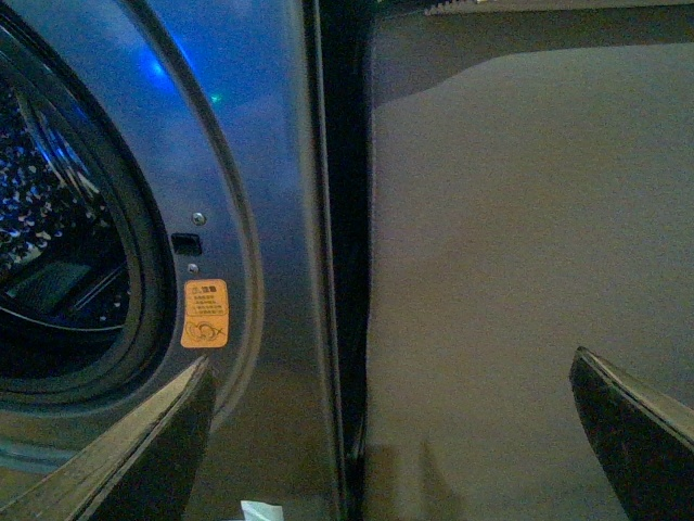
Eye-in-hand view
how far away is the point at 532,250 from the point at 604,301
In mm, please. Just the number.
65

Find the distance between the point at 135,360 and the camera. In mm, please. Just the number.
348

Guess how far the plain grey-brown panel located at 519,272 is from the lens. In mm, please. Just the number.
278

Tell me the distance between the camera and the point at 283,33. In mm, please. Just the number.
207

depth from camera for the point at 604,301
In mm, please. Just the number.
283

Compute the norm of the vector from the point at 282,165 to the plain grey-brown panel located at 519,272. In mm, please. Just the number.
163

